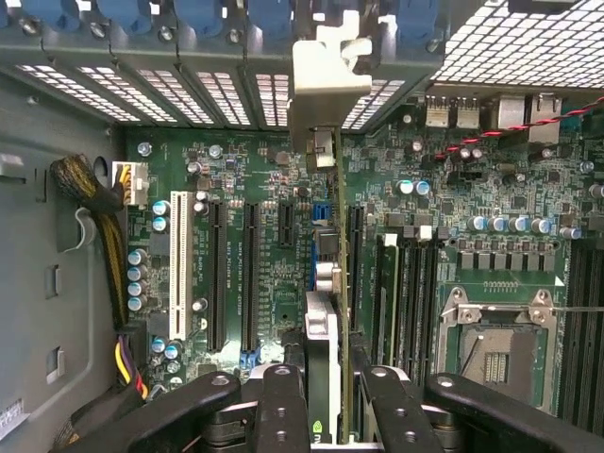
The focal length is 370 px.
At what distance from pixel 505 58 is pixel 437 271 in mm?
123

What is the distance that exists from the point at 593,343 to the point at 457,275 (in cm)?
10.1

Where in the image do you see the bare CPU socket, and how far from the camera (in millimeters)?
(498, 341), 232 millimeters

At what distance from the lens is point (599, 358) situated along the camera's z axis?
0.235m

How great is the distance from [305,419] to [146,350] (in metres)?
0.172

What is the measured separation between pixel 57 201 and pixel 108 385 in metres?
0.115

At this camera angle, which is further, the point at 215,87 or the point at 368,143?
the point at 368,143

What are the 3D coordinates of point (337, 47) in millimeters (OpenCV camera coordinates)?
(11, -54, 109)

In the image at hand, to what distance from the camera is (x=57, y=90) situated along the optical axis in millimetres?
148

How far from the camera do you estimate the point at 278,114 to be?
0.185m

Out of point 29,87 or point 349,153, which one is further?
point 349,153

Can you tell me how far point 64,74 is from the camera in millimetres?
130

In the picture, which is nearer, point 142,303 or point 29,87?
point 29,87

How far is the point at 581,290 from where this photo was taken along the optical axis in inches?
9.16

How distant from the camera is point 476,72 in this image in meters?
0.174

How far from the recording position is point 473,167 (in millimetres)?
227

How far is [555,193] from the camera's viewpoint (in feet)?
0.756

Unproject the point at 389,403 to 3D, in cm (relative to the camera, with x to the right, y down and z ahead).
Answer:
(2.1, 4.1, 8.9)

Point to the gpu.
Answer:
(327, 311)
